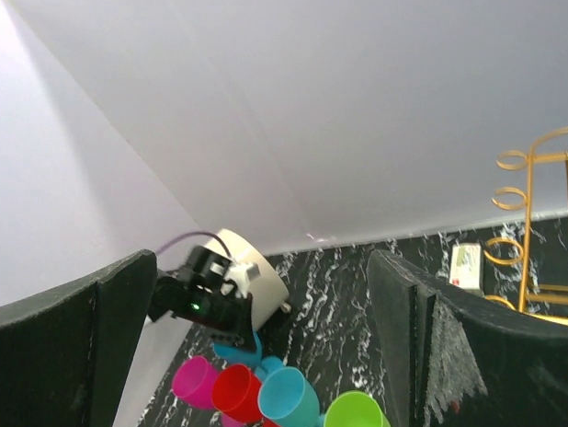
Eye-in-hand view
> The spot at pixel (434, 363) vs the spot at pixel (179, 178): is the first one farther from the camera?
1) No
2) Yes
1) No
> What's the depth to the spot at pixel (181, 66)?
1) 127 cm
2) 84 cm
2) 84 cm
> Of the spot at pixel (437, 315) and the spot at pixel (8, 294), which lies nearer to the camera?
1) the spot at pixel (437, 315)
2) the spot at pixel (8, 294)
1) the spot at pixel (437, 315)
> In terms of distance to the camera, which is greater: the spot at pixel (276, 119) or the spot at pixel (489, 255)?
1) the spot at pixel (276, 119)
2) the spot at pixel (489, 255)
1) the spot at pixel (276, 119)
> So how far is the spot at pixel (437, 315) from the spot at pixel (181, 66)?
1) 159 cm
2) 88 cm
2) 88 cm
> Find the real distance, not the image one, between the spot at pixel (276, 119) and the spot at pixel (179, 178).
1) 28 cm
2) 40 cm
2) 40 cm
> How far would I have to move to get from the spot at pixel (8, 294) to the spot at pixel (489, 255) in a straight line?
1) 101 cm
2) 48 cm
1) 101 cm
